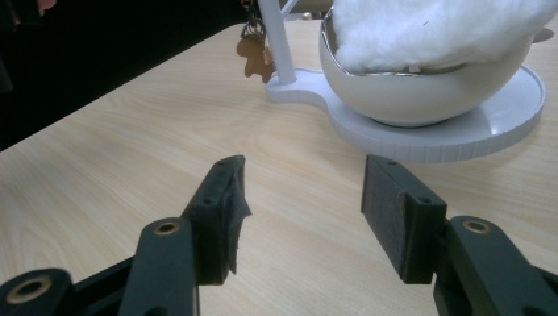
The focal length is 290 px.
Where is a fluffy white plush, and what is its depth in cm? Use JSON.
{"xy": [398, 34], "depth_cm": 16.1}
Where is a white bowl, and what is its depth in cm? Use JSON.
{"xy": [407, 100], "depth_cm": 17.4}
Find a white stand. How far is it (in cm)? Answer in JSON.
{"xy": [475, 134], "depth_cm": 19.3}
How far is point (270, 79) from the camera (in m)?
0.345
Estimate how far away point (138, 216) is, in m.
0.237
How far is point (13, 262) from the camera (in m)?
0.230
